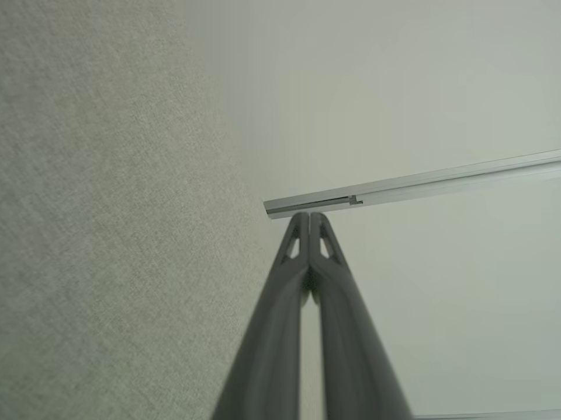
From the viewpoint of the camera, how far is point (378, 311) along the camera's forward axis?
880 mm

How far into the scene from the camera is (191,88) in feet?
1.001

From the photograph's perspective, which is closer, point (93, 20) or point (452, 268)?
point (93, 20)

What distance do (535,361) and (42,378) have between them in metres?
1.155

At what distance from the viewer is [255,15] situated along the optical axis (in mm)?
582

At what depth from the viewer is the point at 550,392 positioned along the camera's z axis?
81.1 cm

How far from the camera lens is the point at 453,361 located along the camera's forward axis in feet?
2.900

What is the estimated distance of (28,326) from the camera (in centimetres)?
13.9

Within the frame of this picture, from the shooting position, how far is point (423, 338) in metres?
0.889

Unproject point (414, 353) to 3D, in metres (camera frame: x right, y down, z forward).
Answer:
(0.453, 0.489, 0.926)

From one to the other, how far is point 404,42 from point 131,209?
59.5 cm

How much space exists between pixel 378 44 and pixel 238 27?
0.973ft

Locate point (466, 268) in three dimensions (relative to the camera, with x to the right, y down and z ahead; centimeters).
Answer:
(52.0, 16.7, 74.6)

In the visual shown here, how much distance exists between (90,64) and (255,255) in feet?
0.814

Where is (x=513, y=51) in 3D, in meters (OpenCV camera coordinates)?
(0.470, -0.323, 0.503)

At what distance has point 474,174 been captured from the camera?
634mm

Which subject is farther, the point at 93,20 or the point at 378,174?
the point at 378,174

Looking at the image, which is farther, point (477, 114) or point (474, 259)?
point (474, 259)

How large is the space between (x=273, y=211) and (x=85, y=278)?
0.639 metres

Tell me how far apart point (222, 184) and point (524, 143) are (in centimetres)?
68.0

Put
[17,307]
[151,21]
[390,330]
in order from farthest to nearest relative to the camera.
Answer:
1. [390,330]
2. [151,21]
3. [17,307]

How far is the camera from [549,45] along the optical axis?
1.583ft

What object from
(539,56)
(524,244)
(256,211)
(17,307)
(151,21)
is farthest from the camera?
(524,244)
